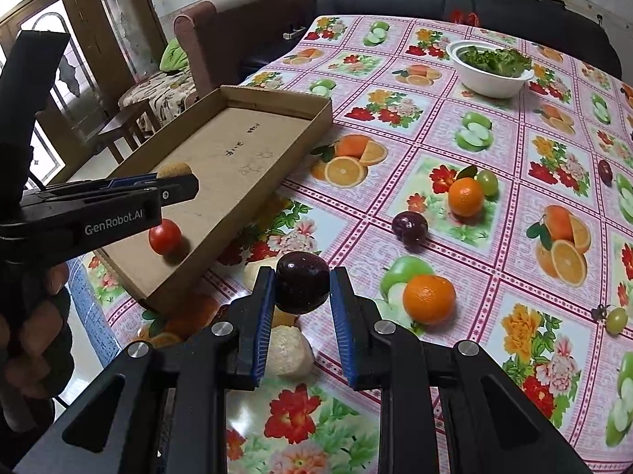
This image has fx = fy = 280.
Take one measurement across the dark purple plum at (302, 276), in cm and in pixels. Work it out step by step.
True span ≈ 2.8 cm
Opposite edges: (301, 314), (303, 251)
Apparent span = √((303 − 301)² + (314 − 251)²) = 63 px
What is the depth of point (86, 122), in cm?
229.2
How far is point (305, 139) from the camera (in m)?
0.294
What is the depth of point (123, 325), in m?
0.196
